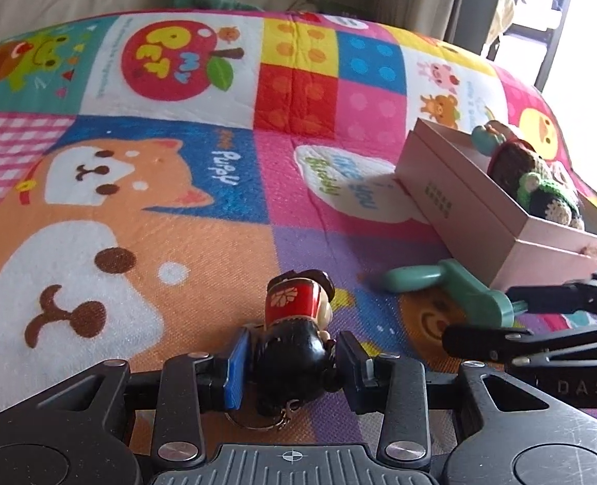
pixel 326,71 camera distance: 0.454 meters
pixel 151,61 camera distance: 0.394 meters
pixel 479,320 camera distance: 0.205 meters
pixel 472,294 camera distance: 0.216 meters
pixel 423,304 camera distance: 0.229 meters
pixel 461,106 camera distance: 0.512 meters
